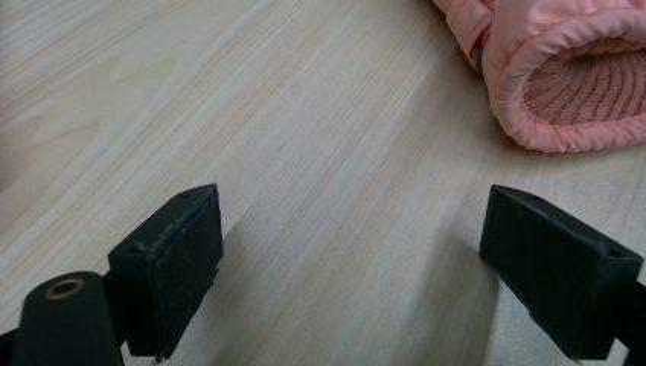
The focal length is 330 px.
nearer the camera? the cuff at pixel <569, 84> or point <226, 310> point <226, 310>
Compute the depth of point <418, 308> in camera coordinates. I need it in metres. about 0.098 meters
Distance of point <416, 249> from the lens? I need it in metres. about 0.106 meters
